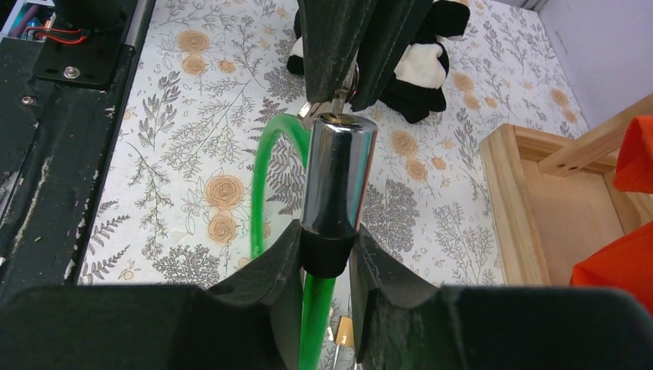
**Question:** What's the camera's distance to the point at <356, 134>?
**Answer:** Maybe 0.101 m.

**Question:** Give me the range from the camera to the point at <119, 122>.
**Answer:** Looks like 0.357 m.

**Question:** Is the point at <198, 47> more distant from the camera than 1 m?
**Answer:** no

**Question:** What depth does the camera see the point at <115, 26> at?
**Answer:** That's 0.390 m.

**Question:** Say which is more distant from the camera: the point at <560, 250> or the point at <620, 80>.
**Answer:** The point at <620, 80> is further.

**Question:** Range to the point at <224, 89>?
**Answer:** 0.407 m.

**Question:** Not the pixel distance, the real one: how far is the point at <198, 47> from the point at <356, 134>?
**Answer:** 0.402 m or so.

